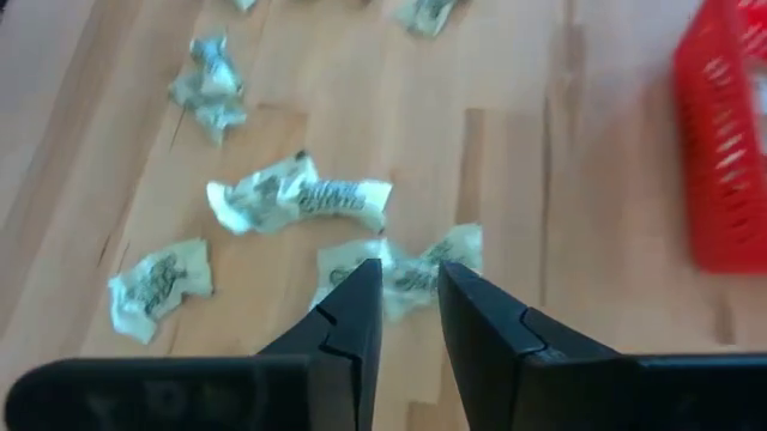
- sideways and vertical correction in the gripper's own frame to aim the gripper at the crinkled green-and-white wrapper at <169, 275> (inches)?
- left: 4.6 in and down: 1.7 in
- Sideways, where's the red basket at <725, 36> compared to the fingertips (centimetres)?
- right: 13.8 cm
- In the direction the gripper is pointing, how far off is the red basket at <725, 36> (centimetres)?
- 8.8 cm
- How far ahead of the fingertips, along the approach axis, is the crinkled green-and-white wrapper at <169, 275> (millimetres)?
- 75 mm
